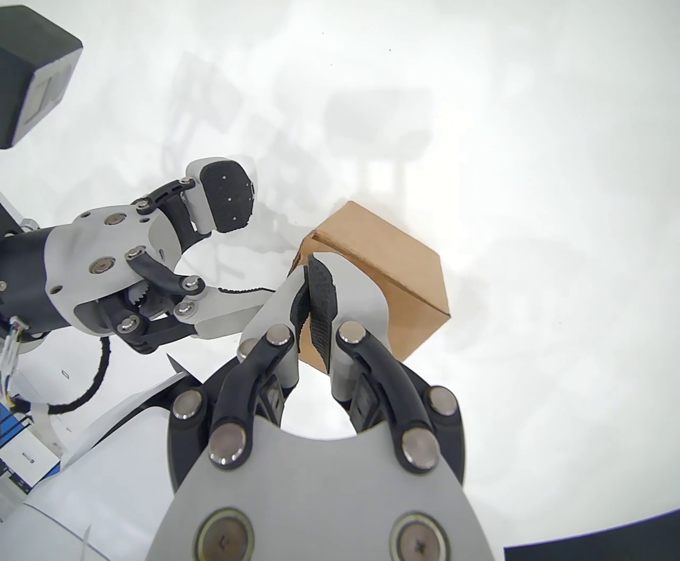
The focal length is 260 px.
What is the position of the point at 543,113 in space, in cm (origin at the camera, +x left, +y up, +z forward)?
(-12.5, 9.2, 13.5)

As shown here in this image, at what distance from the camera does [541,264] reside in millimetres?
169

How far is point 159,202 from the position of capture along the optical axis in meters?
0.159

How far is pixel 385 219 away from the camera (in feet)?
0.634

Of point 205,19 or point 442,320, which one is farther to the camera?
point 205,19

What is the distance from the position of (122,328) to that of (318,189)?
5.97 inches

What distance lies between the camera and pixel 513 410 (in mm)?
228

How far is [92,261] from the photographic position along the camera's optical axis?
12.4cm

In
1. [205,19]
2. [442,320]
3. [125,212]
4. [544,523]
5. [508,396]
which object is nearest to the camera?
[442,320]

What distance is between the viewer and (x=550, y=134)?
13.8 centimetres

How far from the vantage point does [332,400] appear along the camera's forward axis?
12.06 inches

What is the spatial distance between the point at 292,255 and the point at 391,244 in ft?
0.344

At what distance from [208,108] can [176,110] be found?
0.111 ft

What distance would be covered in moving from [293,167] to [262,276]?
0.111 meters

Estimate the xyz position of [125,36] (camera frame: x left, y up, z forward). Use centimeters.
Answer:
(16.8, 19.5, 19.1)

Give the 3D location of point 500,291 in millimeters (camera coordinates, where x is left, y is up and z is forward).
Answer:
(-130, -15, 187)

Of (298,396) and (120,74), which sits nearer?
(120,74)

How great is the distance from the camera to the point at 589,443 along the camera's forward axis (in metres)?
0.214

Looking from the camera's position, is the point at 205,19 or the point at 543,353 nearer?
the point at 205,19

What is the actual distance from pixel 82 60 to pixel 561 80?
37.8 centimetres

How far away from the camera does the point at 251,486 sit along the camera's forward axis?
0.168 ft

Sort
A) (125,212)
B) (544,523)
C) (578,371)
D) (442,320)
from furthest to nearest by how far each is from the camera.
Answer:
1. (544,523)
2. (578,371)
3. (125,212)
4. (442,320)

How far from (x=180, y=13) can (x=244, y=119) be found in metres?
0.088
